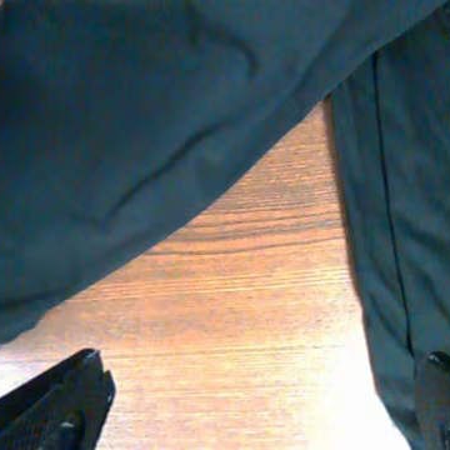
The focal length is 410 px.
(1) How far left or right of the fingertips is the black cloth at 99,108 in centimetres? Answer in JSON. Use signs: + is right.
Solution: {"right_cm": -11.4}
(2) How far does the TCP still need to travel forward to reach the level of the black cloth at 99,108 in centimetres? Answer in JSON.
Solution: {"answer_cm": 21.7}
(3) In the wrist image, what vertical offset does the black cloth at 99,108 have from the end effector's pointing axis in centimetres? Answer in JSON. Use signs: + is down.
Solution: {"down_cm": -2.7}
